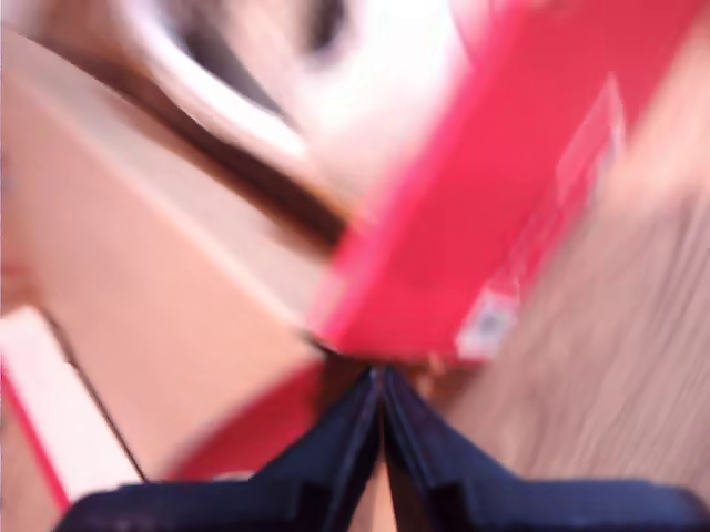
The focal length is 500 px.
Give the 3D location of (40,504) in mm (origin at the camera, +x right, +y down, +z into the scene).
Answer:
(-223, 157, 343)

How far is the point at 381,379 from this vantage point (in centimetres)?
12.2

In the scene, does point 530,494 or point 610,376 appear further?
point 610,376

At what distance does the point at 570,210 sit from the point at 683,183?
0.04 meters

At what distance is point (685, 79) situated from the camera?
17.4cm

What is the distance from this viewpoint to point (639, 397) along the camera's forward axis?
16.7cm

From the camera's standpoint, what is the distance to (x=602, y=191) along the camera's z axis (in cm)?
18.2

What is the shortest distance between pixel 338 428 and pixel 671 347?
4.91 inches

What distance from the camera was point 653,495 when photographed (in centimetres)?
5.4

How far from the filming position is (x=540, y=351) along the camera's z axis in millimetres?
185

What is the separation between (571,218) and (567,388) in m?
0.06

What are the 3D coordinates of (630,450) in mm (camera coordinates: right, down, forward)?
(87, 58, 166)

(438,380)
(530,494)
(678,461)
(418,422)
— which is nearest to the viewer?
(530,494)

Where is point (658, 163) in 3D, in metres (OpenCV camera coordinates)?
(0.100, -0.039, 0.173)

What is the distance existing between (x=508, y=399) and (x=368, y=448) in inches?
3.95

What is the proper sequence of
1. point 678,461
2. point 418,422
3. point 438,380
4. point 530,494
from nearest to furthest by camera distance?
1. point 530,494
2. point 418,422
3. point 678,461
4. point 438,380

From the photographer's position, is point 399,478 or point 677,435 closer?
point 399,478

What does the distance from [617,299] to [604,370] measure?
0.082 feet

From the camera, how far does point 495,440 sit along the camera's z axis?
7.47 inches

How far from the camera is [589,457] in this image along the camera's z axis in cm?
17.3

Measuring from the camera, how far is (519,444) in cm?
18.5

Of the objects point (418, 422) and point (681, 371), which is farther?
point (681, 371)

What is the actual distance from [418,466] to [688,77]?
16.9cm
